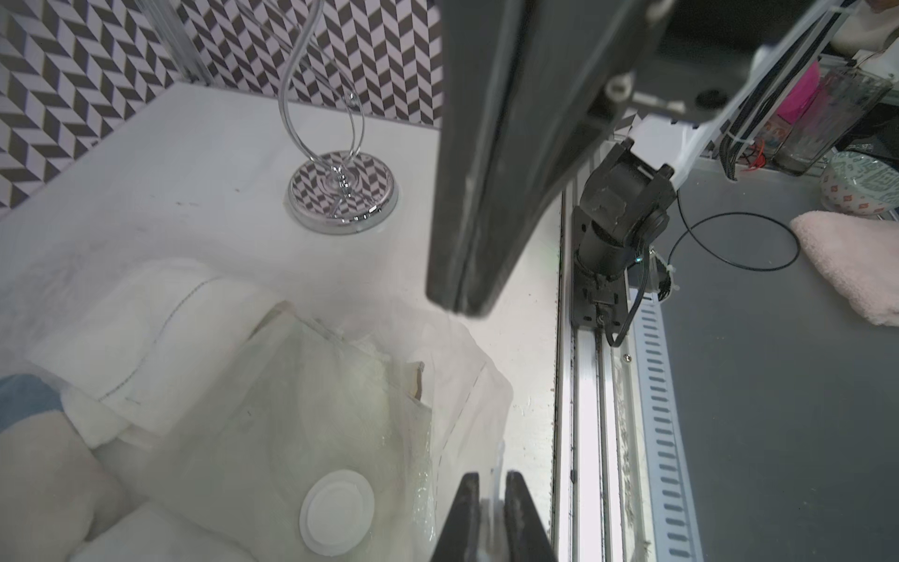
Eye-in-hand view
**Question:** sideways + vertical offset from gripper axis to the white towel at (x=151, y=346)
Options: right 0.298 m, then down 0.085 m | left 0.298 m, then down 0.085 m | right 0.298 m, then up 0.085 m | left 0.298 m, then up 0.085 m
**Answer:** left 0.298 m, then down 0.085 m

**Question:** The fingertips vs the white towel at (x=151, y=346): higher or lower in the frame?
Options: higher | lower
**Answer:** lower

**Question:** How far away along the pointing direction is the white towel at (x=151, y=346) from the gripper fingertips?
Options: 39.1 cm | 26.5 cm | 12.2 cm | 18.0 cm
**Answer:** 18.0 cm

